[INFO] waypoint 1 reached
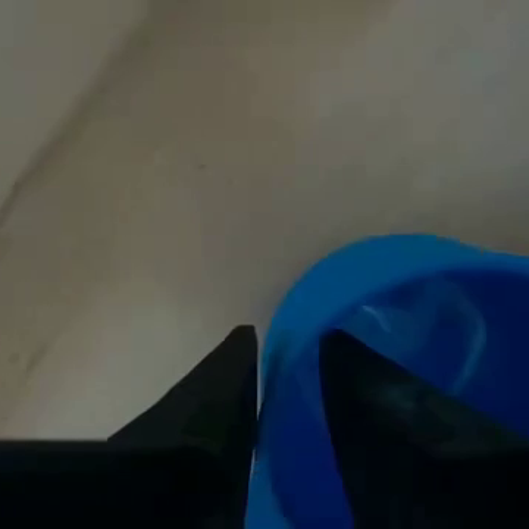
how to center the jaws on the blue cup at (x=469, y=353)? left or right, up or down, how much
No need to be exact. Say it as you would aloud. Five centimetres right / one centimetre down.
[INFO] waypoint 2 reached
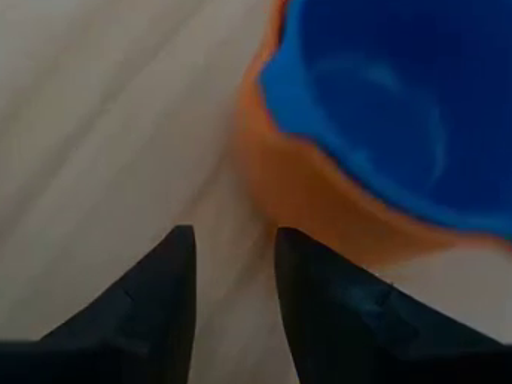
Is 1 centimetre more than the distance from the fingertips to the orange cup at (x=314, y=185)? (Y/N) N.
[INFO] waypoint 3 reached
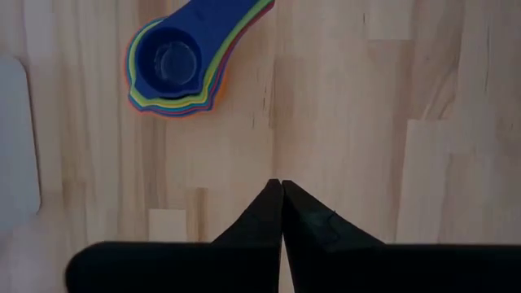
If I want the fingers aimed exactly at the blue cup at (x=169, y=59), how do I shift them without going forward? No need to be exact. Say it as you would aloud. Eight centimetres left / five centimetres up.
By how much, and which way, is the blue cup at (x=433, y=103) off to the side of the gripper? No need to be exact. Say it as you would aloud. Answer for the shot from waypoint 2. Six centimetres right.
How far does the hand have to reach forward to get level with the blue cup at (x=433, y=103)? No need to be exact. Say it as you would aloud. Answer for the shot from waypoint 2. Five centimetres.
